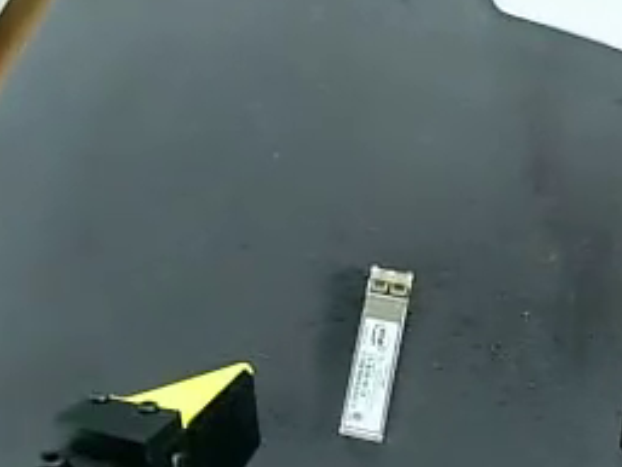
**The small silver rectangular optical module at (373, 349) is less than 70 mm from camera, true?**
nope

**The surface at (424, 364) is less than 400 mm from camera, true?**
yep

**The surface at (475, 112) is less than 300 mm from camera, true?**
yep

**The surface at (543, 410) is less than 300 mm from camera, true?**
yep

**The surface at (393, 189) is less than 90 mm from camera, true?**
nope

